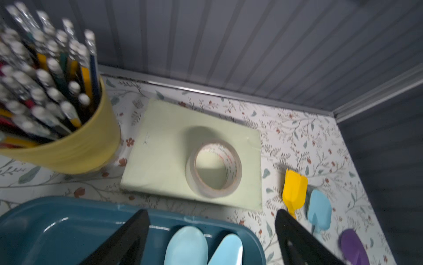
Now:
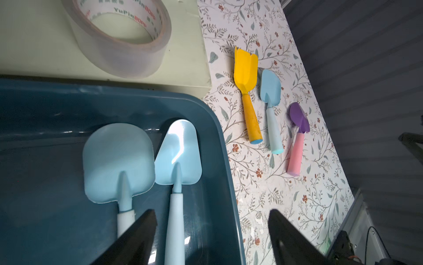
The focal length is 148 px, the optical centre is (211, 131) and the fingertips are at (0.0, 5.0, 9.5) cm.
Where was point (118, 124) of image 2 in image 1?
[191, 227]
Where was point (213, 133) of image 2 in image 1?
[256, 256]
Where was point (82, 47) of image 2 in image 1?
[188, 180]
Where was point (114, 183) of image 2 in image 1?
out of view
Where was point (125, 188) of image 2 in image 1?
out of view
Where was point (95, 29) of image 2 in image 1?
[200, 181]
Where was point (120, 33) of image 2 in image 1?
[208, 163]
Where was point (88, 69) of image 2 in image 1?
[187, 191]
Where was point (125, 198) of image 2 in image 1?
out of view
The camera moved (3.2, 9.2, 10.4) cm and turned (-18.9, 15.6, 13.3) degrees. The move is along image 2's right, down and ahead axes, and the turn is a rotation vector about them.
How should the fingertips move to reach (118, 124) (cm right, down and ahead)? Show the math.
Same point in image 1: (191, 227)
Lens distortion: small, but non-square pixels can throw off triangulation
Estimated depth ≈ 19.0 cm
Right of the camera = (x - centre x) · depth / focal length = (118 - 211) · 19.0 / 148 = -11.9 cm
Down from the camera = (y - centre y) · depth / focal length = (124 - 131) · 19.0 / 148 = -0.9 cm
Offset = (right, down, depth) - fingertips = (-11.9, -0.9, 19.0) - (0.0, 5.0, 9.5) = (-11.9, -5.9, 9.5) cm
If I closed now, would that point be between the fingertips? no
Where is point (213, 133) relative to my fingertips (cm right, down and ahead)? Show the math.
Same point in image 1: (256, 256)
Lens distortion: small, but non-square pixels can throw off triangulation
Estimated depth ≈ 20.3 cm
Right of the camera ≈ 0.3 cm
Down from the camera ≈ 0.1 cm
Offset = (right, down, depth) - fingertips = (0.3, 0.1, 20.3) - (0.0, 5.0, 9.5) = (0.3, -4.9, 10.8) cm
If I closed now, would that point be between the fingertips? no
